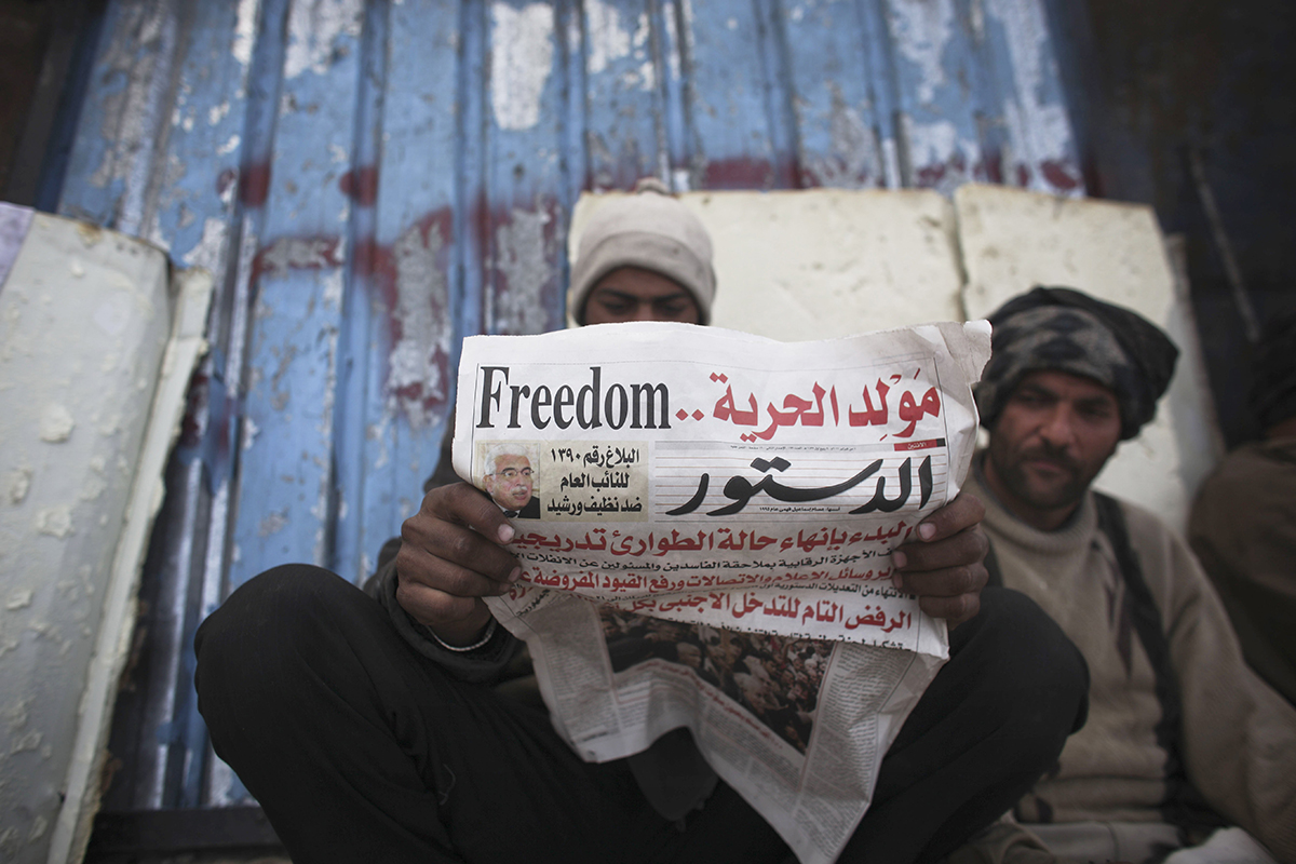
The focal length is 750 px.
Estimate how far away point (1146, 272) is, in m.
1.255
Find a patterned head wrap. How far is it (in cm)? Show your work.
Position in the image: (1077, 352)
Opposite edges: (991, 339), (1173, 365)
Span in pixels = √((1173 - 991)² + (365 - 339)²) = 184 px
True span ≈ 25.0 cm
Depth = focal length · true span / span in pixels = 750 · 25.0 / 184 = 101.9 cm
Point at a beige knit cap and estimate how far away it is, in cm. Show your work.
Position in the image: (644, 246)
Opposite edges: (577, 254), (711, 239)
Span in pixels = √((711 - 577)² + (254 - 239)²) = 135 px
True span ≈ 18.2 cm
Depth = focal length · true span / span in pixels = 750 · 18.2 / 135 = 101.1 cm
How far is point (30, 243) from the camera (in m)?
0.862
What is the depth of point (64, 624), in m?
0.842
